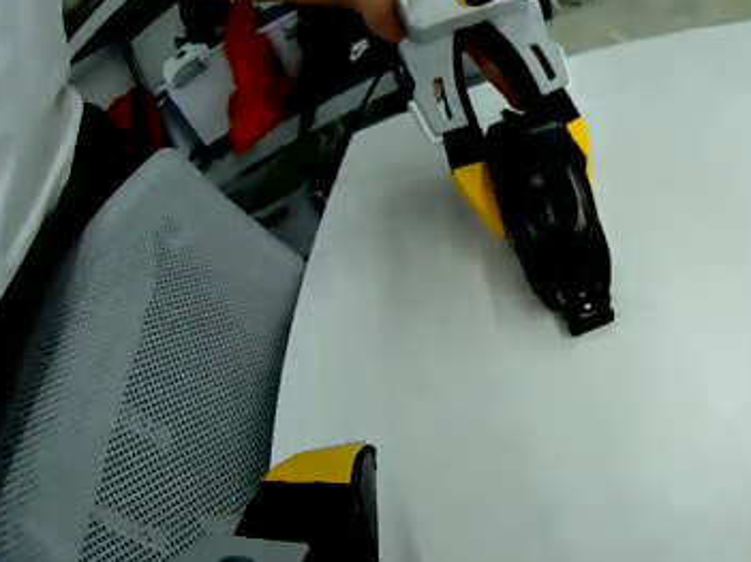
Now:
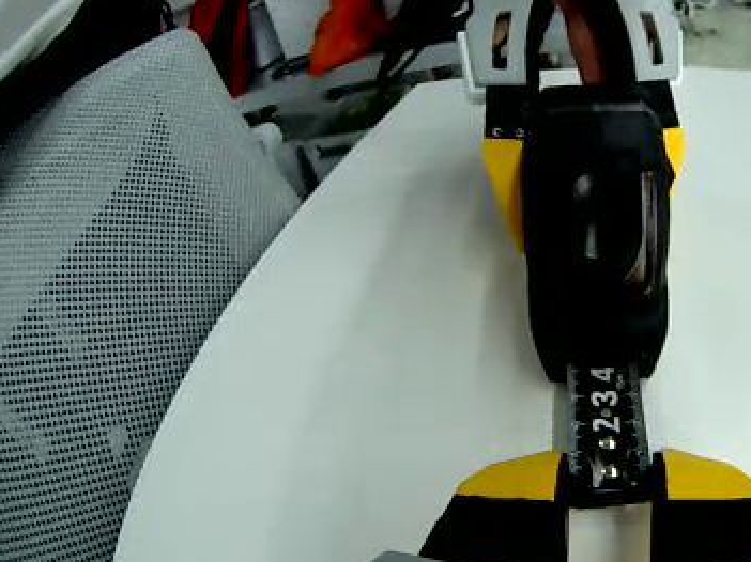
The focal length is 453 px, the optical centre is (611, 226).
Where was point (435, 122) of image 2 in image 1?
[384, 160]
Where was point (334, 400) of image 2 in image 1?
[409, 379]
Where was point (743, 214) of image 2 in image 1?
[648, 164]
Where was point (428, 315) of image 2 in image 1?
[451, 300]
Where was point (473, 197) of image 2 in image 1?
[444, 208]
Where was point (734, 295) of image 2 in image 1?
[655, 222]
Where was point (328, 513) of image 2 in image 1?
[437, 450]
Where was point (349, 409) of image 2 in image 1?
[423, 380]
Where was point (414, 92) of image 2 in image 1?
[354, 141]
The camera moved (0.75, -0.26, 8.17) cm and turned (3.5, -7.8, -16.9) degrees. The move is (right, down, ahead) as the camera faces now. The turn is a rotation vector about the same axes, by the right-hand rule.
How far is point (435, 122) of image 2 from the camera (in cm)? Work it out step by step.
In image 1: (384, 160)
Lens distortion: too large to triangulate
Depth ≈ 36.2 cm
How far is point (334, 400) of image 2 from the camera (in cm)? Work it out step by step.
In image 1: (409, 379)
Lens distortion: too large to triangulate
Depth ≈ 14.0 cm
